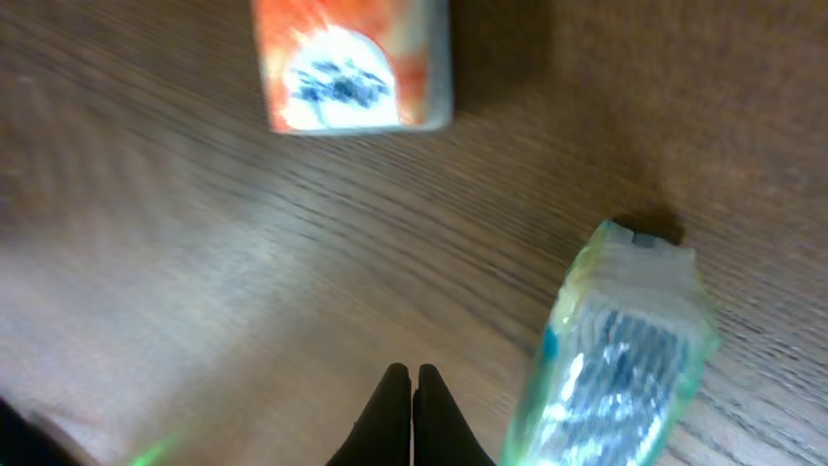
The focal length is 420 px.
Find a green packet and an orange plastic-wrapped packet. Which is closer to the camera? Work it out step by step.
Green packet: at (630, 341), depth ≈ 7.6 cm
Orange plastic-wrapped packet: at (355, 53), depth ≈ 10.7 cm
Compare the depths: 7.6 < 10.7
Closer: green packet
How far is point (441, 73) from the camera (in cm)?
11.1
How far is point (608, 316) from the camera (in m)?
0.078
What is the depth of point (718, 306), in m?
0.114
